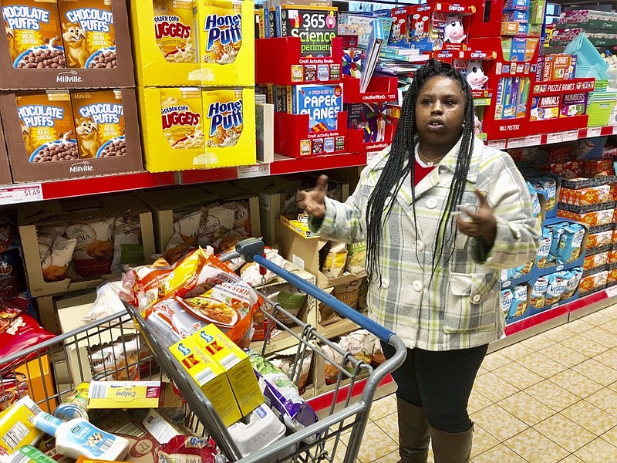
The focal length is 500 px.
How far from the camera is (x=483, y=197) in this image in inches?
48.6

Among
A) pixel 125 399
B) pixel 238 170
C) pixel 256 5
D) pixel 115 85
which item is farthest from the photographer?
pixel 256 5

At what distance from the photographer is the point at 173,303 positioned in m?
1.15

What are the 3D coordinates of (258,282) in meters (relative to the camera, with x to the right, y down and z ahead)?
(-0.20, 0.21, 2.04)

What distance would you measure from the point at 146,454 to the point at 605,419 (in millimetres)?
2282

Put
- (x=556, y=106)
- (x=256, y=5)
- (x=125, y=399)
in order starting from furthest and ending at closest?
(x=556, y=106), (x=256, y=5), (x=125, y=399)

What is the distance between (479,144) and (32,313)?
1.74 meters

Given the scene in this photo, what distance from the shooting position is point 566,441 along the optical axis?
231cm

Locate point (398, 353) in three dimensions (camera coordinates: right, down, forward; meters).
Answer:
(0.19, 0.25, 1.03)

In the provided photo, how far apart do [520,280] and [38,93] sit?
109 inches

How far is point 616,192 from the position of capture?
340 centimetres

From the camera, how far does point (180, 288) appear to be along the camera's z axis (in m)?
1.19

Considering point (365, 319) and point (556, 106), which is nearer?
point (365, 319)

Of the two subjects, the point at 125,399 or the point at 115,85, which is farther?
the point at 115,85

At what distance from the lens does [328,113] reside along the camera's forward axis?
2010mm

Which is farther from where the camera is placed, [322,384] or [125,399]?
[322,384]

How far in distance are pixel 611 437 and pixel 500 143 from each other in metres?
1.51

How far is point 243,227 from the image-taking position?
230 centimetres

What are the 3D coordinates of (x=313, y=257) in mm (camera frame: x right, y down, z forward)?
(22, 116, 2242)

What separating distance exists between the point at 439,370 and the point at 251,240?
2.36 ft

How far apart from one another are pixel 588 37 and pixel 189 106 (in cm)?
312

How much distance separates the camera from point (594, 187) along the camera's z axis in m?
3.26

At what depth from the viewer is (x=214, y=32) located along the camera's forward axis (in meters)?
1.58
